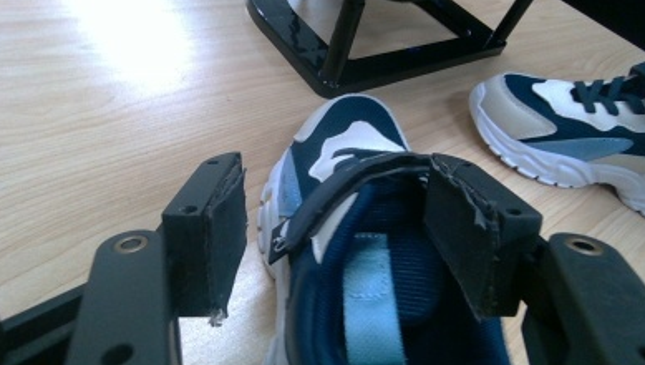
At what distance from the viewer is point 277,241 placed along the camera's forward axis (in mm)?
142

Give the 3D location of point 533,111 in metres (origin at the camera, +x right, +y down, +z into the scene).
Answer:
(0.158, -0.053, 0.274)

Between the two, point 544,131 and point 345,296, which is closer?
point 345,296

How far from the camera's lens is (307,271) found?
0.113m

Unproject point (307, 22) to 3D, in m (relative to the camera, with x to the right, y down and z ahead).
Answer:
(-0.015, -0.160, 0.357)

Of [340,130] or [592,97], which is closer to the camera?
[340,130]

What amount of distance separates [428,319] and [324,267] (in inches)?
2.16

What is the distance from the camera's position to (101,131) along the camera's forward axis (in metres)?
0.219

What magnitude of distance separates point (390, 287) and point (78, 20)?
0.309 metres

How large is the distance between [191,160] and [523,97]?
247 millimetres

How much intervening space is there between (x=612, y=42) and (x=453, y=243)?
0.635 m

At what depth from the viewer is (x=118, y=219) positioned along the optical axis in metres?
0.187

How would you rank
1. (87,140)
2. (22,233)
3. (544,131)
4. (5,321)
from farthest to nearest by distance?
(544,131) → (87,140) → (22,233) → (5,321)

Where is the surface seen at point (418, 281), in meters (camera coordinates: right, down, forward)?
(0.038, 0.039, 0.144)

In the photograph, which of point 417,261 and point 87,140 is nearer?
point 417,261

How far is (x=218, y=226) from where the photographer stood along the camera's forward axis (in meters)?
0.080

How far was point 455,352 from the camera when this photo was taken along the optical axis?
0.420 feet

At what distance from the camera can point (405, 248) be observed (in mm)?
153

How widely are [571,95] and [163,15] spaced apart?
1.119 ft

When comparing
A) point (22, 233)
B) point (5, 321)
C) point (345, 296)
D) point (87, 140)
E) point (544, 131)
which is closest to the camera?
point (5, 321)

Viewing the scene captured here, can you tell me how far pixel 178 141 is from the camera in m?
0.229

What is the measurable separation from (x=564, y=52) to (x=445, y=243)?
503 millimetres

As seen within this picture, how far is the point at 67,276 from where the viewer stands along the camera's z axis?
0.539 feet
